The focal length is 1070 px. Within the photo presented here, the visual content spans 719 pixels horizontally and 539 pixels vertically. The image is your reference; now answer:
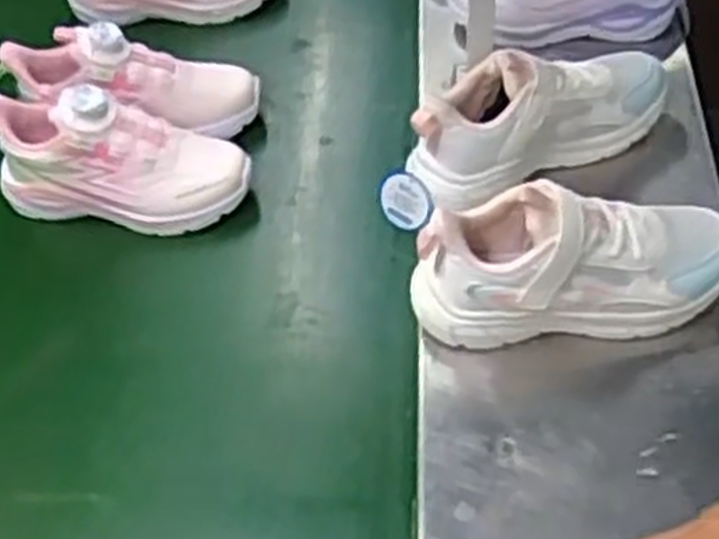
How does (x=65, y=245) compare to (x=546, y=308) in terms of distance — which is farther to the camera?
(x=65, y=245)

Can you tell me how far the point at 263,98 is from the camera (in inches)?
40.35

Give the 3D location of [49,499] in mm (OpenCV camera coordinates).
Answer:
(-221, 164, 760)

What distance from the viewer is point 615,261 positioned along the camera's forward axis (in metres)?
0.746

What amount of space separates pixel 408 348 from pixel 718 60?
968 mm

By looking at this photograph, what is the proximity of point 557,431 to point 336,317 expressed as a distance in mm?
204

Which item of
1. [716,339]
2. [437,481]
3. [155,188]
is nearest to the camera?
[437,481]

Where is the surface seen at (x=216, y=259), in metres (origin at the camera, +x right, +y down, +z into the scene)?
(-0.120, -0.009, 0.898)

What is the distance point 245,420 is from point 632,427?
0.907 feet

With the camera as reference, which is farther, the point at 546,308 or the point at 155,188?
the point at 155,188

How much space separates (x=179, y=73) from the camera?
0.961 meters

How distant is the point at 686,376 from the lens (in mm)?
761

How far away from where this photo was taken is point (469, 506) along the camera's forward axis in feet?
2.319

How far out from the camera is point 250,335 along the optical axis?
84.4cm

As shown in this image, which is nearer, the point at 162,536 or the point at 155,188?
the point at 162,536

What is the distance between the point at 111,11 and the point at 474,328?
566 millimetres

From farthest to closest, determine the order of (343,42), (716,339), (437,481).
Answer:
(343,42) > (716,339) > (437,481)

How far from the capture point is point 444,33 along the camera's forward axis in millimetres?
1031

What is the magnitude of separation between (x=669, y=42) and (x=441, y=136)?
31.7 centimetres

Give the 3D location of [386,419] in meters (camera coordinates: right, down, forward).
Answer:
(0.020, 0.110, 0.785)

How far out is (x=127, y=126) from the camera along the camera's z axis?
88.5cm

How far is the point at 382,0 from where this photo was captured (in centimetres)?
116.4

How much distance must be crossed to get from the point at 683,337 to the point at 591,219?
0.395ft
